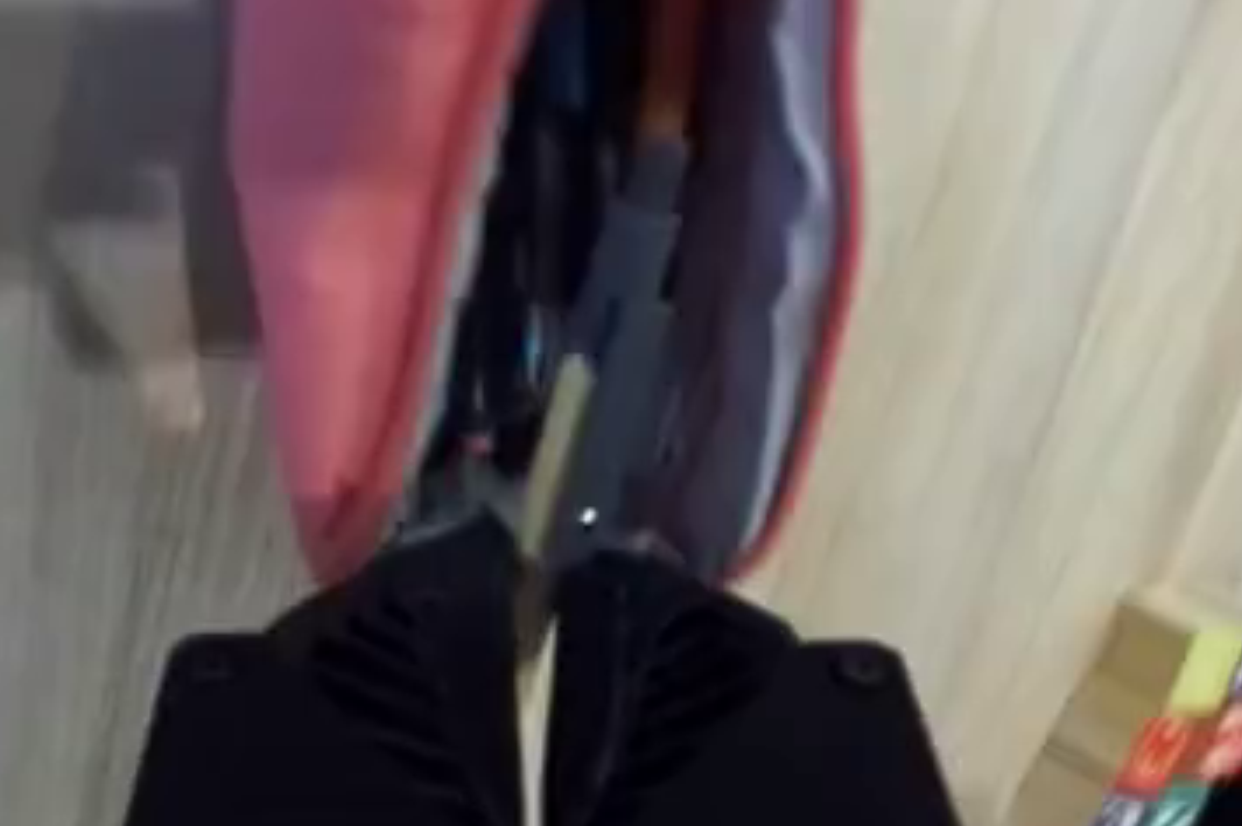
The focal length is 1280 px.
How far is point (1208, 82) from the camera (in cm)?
38.1
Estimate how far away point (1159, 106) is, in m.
0.375
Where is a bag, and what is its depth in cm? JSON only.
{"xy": [540, 106], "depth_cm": 24.4}
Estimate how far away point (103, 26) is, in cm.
23.9
